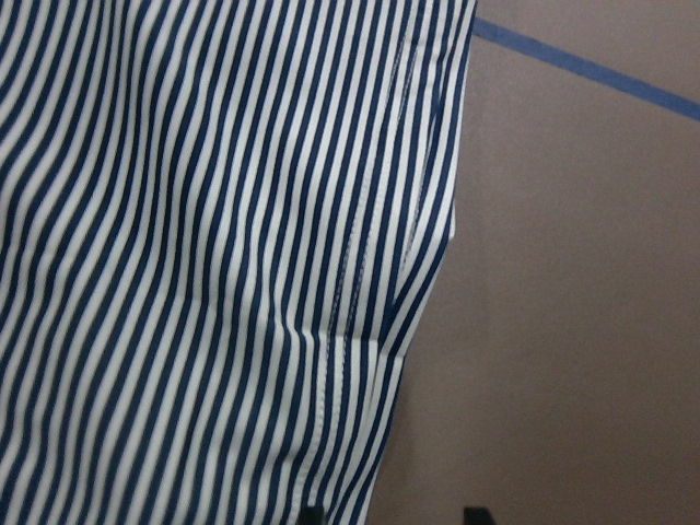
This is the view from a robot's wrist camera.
Guess how far the point at column 383, row 493 is from the lens.
Answer: 18.8 cm
Need the farther of the point at column 10, row 416 and the point at column 606, row 434 from the camera.
Answer: the point at column 606, row 434
Where along the depth axis is the point at column 349, row 191, counting from the camera?
Answer: 19.5 cm
If you measured straight from the point at column 10, row 416 to the point at column 111, row 413 with a ruler, what would you get?
Answer: 3.2 cm
Out of the point at column 535, row 337 and the point at column 111, row 413, which one is the farther away?
Answer: the point at column 535, row 337
